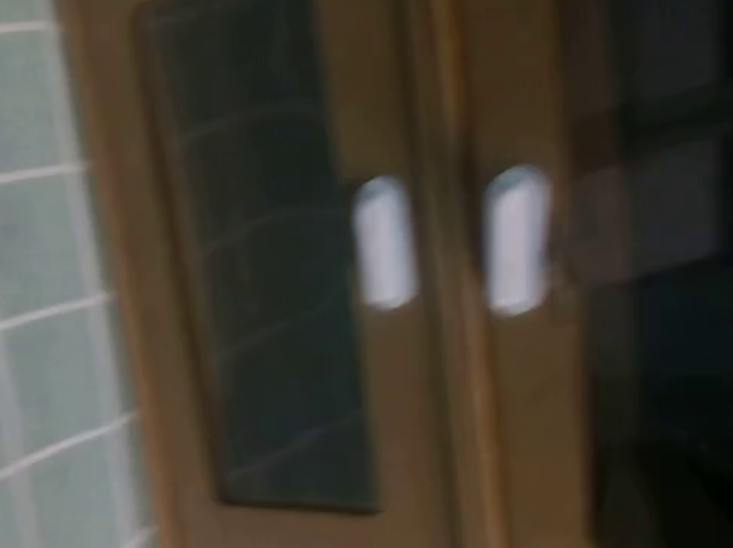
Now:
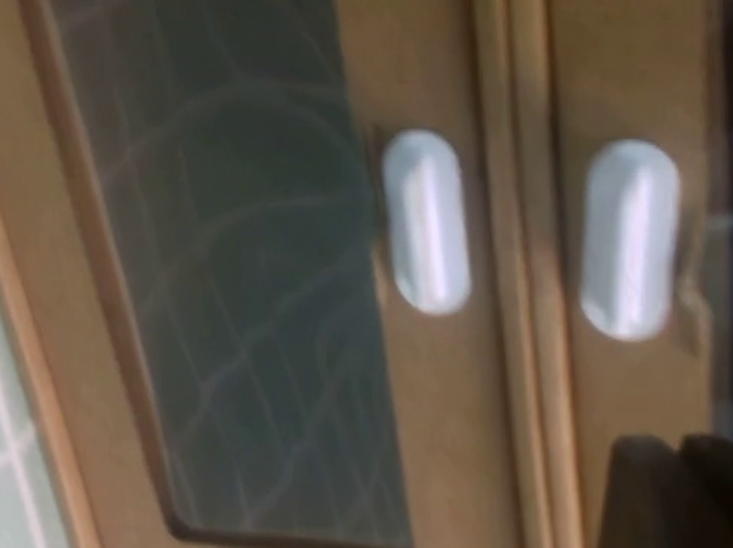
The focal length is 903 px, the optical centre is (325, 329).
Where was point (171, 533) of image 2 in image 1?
[221, 500]
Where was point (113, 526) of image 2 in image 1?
[181, 497]
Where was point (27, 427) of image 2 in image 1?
[122, 417]
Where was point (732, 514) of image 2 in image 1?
on the gripper
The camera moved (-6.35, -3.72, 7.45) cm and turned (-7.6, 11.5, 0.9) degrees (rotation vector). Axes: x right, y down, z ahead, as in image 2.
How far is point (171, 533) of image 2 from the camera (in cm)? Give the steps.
Match in image 1: (221, 500)
Lens distortion: small
With the camera's turn undone = (221, 500) rotated by (7.6, -11.5, -0.9) degrees = (35, 386)
Disparity in y = 386 − 533 = -147 px
Pixels from centre = 386 − 329 = 57 px
Depth = (focal length × move down − pixels from centre × move ahead) ÷ disparity = (903 × (-3.72) − 57 × 7.45) ÷ (-147) = (-3359.16 − 424.65) ÷ (-147) = -3783.81 ÷ (-147) = 25.7 cm
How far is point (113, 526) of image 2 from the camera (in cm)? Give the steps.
Match in image 1: (181, 497)
Lens distortion: small
With the camera's turn undone = (181, 497) rotated by (7.6, -11.5, -0.9) degrees = (-8, 384)
Disparity in y = 384 − 526 = -142 px
Pixels from centre = 384 − 329 = 55 px
Depth = (focal length × move down − pixels from centre × move ahead) ÷ disparity = (903 × (-3.72) − 55 × 7.45) ÷ (-142) = (-3359.16 − 409.75) ÷ (-142) = -3768.91 ÷ (-142) = 26.5 cm
